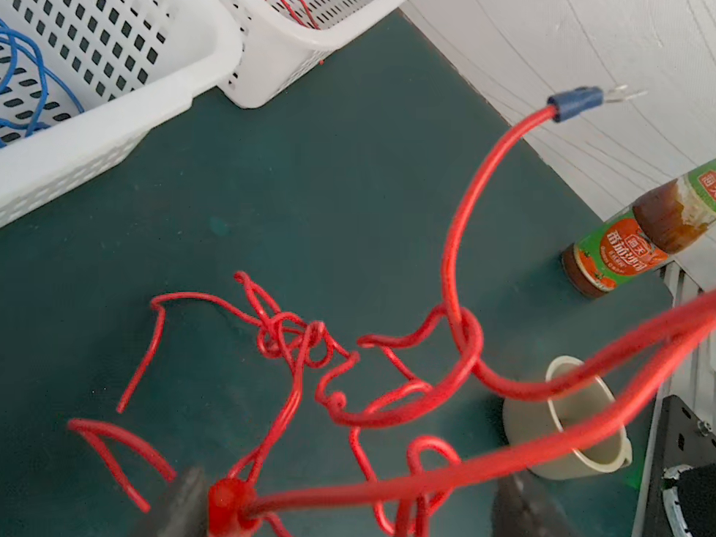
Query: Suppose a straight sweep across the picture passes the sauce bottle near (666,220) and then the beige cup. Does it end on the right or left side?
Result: left
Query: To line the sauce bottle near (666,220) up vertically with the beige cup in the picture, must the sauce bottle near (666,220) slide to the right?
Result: no
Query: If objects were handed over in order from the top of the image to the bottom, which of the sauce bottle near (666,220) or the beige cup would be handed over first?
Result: the sauce bottle
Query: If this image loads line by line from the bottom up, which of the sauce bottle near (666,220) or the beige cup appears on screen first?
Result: the beige cup
